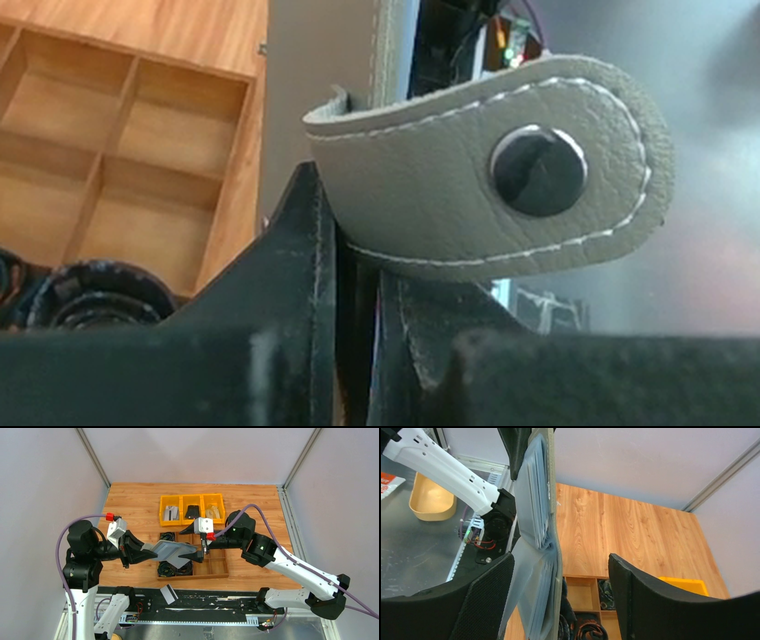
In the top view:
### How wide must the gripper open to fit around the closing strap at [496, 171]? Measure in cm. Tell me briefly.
Just about 2.1 cm.

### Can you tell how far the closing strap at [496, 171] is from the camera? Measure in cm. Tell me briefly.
Depth: 8.0 cm.

